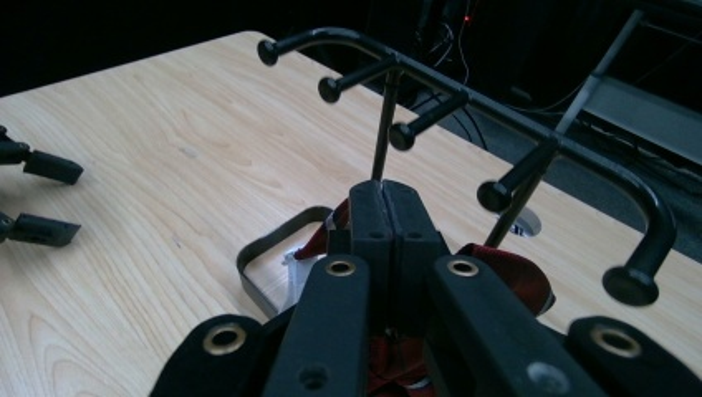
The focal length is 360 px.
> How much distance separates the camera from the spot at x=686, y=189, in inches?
59.9in
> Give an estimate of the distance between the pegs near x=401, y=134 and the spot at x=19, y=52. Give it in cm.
101.3cm
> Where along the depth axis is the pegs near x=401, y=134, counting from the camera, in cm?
14.3cm
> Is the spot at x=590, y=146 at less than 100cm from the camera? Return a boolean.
false
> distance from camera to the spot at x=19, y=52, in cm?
77.5cm
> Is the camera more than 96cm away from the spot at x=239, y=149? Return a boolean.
false
